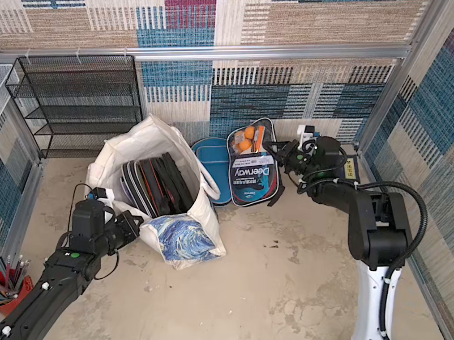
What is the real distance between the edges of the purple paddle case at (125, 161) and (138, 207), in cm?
14.3
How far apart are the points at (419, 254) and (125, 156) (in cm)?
89.4
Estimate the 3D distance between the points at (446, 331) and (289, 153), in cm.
61.1
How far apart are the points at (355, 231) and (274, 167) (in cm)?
36.4
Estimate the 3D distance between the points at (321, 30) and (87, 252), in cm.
83.5
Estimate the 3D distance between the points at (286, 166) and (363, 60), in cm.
40.1
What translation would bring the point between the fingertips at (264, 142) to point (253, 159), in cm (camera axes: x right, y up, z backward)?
-3.3, -5.0, -0.3
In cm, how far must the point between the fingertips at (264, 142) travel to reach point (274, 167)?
9.4
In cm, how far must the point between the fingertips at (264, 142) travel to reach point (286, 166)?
10.5
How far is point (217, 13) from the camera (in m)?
0.891
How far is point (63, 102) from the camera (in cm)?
110.8
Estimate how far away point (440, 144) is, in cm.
88.5
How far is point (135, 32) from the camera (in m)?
0.927
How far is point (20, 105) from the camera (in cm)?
110.3
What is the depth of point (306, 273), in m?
0.937
